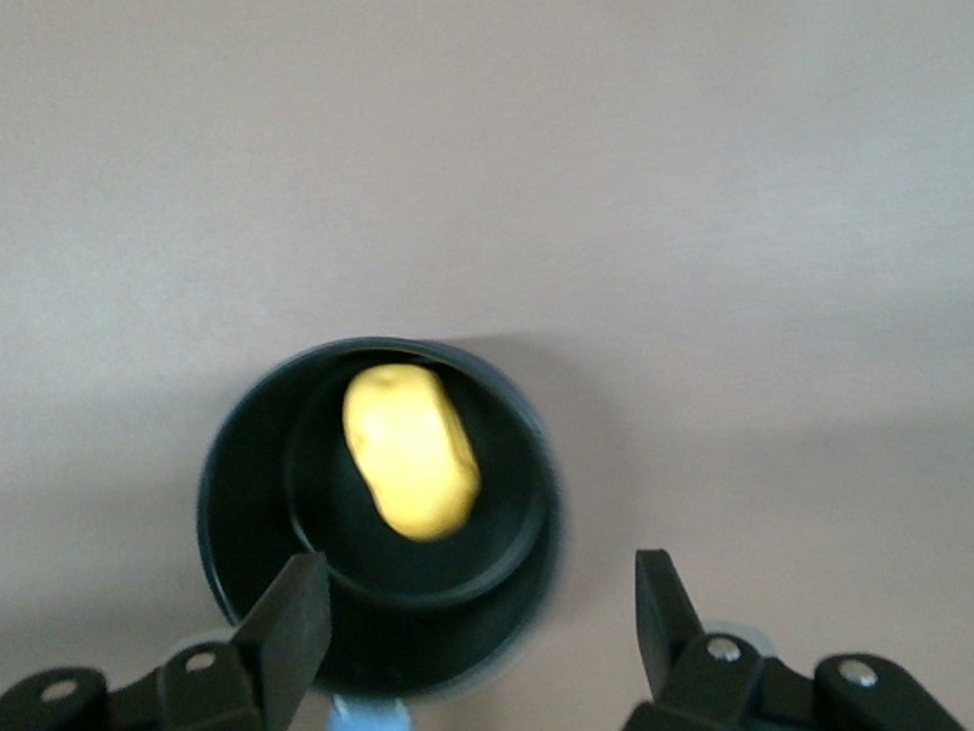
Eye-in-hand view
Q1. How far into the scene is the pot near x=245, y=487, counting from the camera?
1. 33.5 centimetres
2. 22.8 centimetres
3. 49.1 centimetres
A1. 1

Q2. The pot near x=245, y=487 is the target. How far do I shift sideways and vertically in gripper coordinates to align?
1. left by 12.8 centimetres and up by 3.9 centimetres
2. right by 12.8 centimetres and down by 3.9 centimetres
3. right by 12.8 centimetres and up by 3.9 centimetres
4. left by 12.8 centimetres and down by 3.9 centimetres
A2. 4

